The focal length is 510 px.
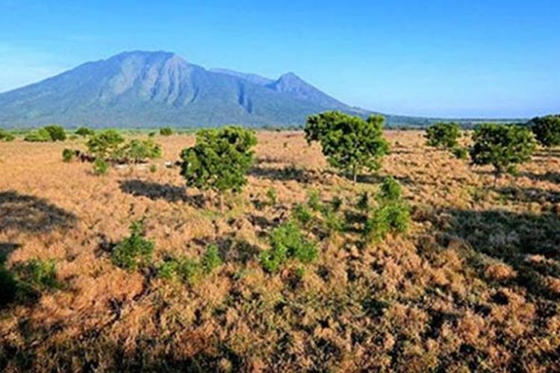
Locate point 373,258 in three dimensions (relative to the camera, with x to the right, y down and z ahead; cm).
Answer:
(308, 237, 1677)

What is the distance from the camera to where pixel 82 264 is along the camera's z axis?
52.2ft

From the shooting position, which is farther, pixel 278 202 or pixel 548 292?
pixel 278 202

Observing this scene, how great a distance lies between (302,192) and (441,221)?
36.8 ft

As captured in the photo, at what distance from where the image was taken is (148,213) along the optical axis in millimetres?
25016

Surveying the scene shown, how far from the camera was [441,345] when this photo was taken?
1092cm

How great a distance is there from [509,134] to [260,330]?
25.8m

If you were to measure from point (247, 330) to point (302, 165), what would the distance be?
1417 inches

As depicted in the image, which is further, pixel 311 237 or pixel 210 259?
pixel 311 237

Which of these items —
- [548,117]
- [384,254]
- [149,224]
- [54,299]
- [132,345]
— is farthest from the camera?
[548,117]

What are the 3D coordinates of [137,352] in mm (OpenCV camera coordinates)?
(-3004, 3491, 10711)

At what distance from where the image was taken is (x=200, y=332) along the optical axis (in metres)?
11.5

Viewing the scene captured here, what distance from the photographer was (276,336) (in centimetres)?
1145

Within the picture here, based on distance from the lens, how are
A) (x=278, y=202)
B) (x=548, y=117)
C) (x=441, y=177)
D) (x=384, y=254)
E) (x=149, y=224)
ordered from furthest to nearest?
(x=548, y=117), (x=441, y=177), (x=278, y=202), (x=149, y=224), (x=384, y=254)

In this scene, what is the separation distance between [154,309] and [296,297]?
3.72 m

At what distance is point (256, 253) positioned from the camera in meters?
17.5

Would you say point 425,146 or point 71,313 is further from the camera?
point 425,146

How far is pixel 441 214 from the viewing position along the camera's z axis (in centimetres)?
2325

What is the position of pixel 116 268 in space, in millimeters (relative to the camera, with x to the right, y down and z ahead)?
(-4994, 2514, 15531)

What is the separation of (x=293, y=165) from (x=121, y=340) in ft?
121

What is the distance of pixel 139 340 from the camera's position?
36.8 feet

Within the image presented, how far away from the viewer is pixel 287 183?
35625mm

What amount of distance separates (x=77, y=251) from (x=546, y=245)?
16.4 metres
